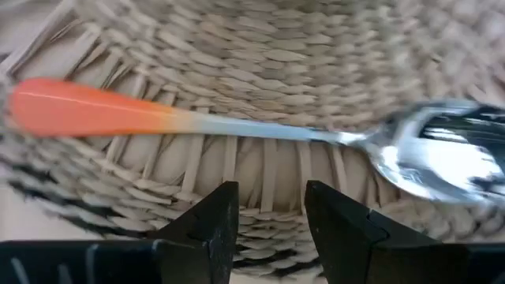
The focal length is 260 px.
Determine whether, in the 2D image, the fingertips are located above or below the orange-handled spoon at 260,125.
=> In the 2D image, the fingertips are below the orange-handled spoon at 260,125.
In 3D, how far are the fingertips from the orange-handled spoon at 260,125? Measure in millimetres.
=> About 27 millimetres straight-line.
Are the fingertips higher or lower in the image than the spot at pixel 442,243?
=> The fingertips are higher in the image.
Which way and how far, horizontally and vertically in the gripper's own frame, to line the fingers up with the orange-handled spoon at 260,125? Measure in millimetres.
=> Move 6 millimetres left and 25 millimetres up.
